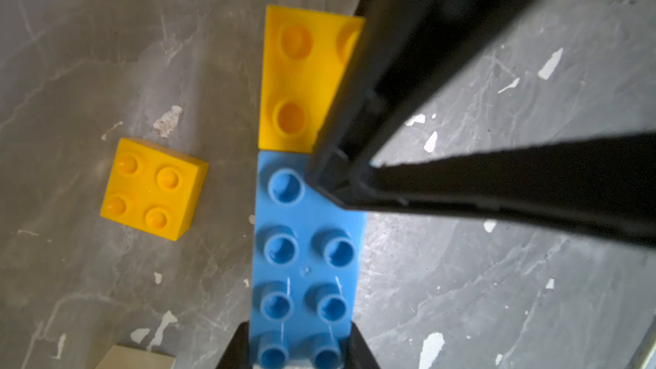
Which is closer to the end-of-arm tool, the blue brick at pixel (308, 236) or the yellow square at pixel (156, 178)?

The blue brick — that one's closer.

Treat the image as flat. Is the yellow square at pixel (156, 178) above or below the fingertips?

The yellow square at pixel (156, 178) appears above the fingertips in the image.

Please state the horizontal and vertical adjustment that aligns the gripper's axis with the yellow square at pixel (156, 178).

Move the gripper 5.2 cm left and 4.7 cm up.

